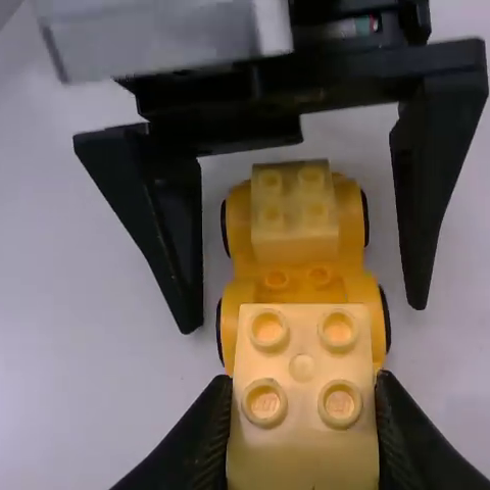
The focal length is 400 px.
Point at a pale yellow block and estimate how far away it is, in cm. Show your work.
Position in the image: (294, 224)
Opposite edges: (295, 163), (295, 262)
Apparent size = 262 − 163 = 99 px
Physical size ≈ 3.4 cm
Depth = focal length × physical size / apparent size = 400 × 3.4 / 99 = 13.7 cm
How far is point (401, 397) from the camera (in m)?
0.078
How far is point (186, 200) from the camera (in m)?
0.160
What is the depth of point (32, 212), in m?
0.207
